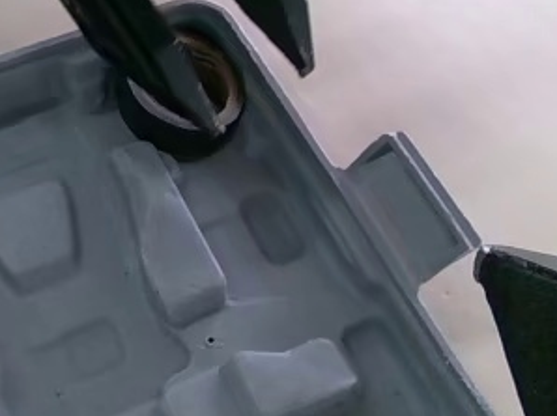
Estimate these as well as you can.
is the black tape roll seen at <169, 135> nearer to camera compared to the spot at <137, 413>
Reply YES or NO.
NO
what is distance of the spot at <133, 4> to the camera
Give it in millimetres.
about 194 mm
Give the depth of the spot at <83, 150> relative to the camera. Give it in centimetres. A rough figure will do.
about 23 cm
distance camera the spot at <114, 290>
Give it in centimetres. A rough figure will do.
about 21 cm
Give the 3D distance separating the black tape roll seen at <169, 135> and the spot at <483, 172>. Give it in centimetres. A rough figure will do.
about 10 cm
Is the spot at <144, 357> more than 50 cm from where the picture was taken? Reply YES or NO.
NO
